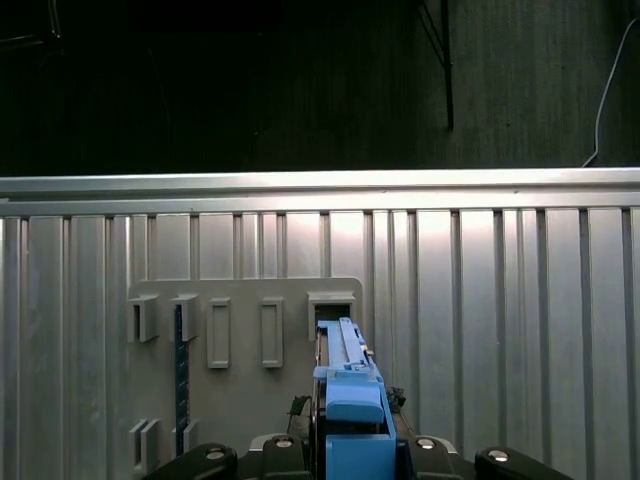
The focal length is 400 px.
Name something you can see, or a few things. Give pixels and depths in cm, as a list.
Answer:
- slot block (330, 300): 31.6 cm
- disk (348, 384): 13.5 cm
- fixture plate (239, 400): 34.5 cm

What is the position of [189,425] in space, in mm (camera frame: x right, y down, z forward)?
(-111, 155, 336)

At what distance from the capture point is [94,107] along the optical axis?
116.4 cm

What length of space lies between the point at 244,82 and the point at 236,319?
977 millimetres

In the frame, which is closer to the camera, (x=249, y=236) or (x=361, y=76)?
(x=249, y=236)

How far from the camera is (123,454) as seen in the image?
0.354 metres

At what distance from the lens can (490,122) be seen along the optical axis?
1123 mm

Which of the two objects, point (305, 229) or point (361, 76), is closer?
point (305, 229)

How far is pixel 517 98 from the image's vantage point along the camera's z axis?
3.692 feet

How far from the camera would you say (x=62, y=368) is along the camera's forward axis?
355 millimetres

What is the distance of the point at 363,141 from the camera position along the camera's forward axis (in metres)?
1.129

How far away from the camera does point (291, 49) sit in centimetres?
114.6

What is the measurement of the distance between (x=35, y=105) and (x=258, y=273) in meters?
1.222

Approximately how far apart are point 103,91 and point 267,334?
114.8cm

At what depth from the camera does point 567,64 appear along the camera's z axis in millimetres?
1129

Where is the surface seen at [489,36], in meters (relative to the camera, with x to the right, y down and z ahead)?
(0.490, -0.601, 1.131)

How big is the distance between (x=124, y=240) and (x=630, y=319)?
46.5 cm
